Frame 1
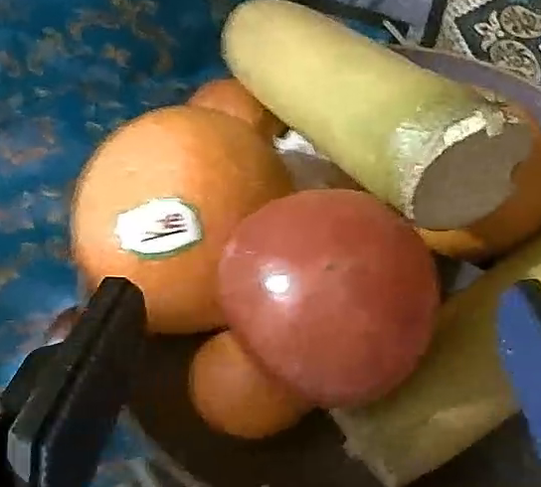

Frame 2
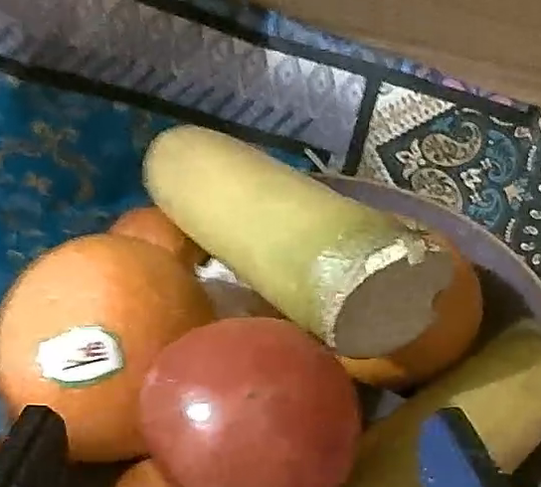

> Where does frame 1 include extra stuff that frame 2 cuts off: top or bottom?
bottom
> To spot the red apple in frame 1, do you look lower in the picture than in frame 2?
no
